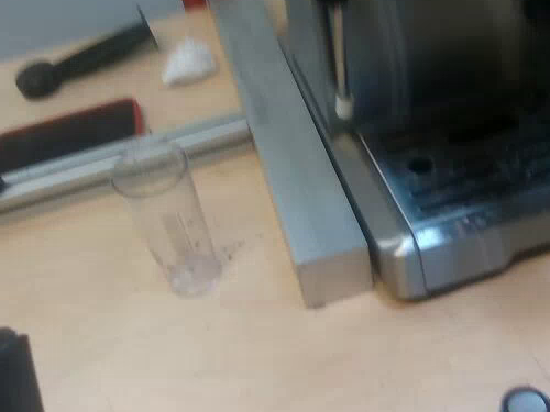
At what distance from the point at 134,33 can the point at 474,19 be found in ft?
1.28

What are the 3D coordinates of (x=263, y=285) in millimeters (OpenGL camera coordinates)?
(-9, -60, -501)

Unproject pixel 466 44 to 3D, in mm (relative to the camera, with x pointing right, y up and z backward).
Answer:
(141, 119, -493)

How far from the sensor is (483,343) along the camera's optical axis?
1.431 ft

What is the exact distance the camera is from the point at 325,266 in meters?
0.45

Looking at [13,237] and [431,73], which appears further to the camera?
[13,237]

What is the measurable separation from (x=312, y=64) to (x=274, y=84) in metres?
0.06

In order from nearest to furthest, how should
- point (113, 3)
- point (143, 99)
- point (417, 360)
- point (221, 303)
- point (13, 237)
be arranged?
1. point (417, 360)
2. point (221, 303)
3. point (13, 237)
4. point (143, 99)
5. point (113, 3)

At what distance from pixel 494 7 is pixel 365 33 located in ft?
0.31

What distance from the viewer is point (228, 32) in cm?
66.1

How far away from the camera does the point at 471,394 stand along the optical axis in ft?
1.36

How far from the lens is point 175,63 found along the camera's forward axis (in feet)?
2.28

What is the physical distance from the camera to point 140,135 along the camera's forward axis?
0.63m

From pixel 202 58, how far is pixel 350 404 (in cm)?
41.2

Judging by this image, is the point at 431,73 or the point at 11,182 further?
the point at 11,182

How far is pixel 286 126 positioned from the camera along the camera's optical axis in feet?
1.78

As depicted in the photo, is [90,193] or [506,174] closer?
[506,174]

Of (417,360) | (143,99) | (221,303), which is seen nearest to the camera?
(417,360)

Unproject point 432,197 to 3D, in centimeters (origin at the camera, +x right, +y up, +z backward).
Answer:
(10.8, 0.6, -45.6)

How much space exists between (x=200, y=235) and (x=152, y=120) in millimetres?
229

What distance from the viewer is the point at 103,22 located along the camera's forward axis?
0.93 meters

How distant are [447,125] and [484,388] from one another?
7.65 inches

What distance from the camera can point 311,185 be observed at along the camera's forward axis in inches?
19.37
